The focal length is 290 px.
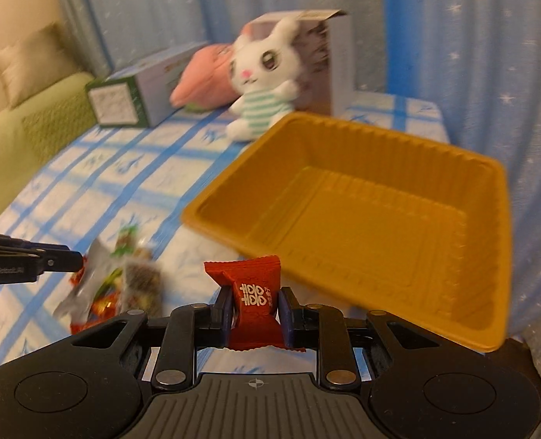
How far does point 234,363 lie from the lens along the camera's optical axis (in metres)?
0.219

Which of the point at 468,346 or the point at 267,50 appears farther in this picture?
the point at 267,50

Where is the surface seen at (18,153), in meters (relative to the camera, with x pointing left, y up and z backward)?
(1.190, 0.326, -0.973)

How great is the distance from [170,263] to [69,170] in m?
0.397

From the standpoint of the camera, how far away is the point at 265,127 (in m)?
0.414

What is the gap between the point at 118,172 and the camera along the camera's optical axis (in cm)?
45.1

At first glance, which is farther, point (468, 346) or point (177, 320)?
point (468, 346)

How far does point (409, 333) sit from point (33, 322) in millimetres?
392

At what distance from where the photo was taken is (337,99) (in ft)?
1.481

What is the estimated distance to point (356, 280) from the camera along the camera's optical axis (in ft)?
0.839

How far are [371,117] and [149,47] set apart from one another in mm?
985

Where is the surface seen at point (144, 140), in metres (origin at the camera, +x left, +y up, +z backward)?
(0.248, 0.158, -0.525)

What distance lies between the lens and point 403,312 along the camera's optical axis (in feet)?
0.536

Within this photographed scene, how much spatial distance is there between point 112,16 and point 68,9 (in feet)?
1.380

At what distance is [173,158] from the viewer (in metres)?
0.453

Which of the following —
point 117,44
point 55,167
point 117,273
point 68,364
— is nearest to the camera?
point 68,364

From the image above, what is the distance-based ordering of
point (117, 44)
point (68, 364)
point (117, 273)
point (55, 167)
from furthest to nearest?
point (117, 44), point (55, 167), point (117, 273), point (68, 364)

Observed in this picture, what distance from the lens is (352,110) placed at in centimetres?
50.7

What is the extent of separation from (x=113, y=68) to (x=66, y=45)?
408mm

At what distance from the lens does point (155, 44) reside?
939 mm

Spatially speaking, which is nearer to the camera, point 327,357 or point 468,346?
point 327,357

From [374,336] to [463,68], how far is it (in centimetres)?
60.1

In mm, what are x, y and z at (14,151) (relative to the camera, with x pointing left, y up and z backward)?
(1205, 335, -955)
